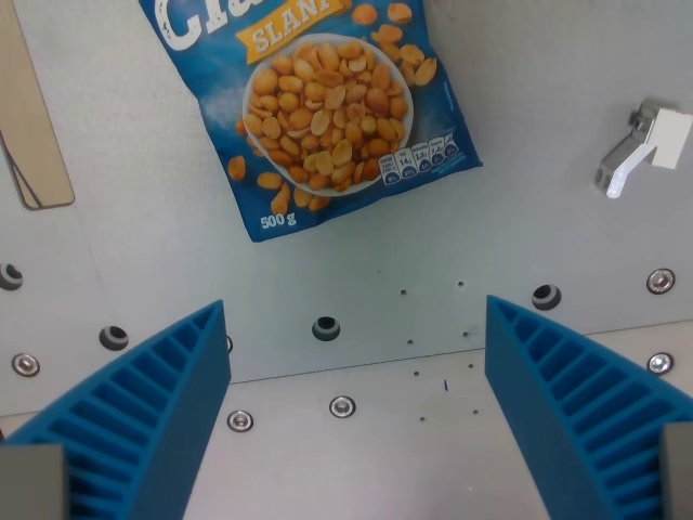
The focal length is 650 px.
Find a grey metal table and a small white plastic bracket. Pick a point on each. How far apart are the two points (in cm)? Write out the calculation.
Grey metal table: at (357, 260), depth ≈ 44.4 cm
Small white plastic bracket: at (641, 146), depth ≈ 39.2 cm
Offset in the image plane ≈ 18.1 cm
Depth offset = 44.4 − 39.2 = 5.2 cm
Distance = √(offset in the image plane² + depth offset²) = √(18.1² + 5.2²) = 18.8 cm
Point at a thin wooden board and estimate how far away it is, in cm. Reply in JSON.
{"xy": [30, 119], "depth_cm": 39.8}
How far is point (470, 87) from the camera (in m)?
0.39
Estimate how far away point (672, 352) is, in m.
0.49
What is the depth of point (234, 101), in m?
0.36
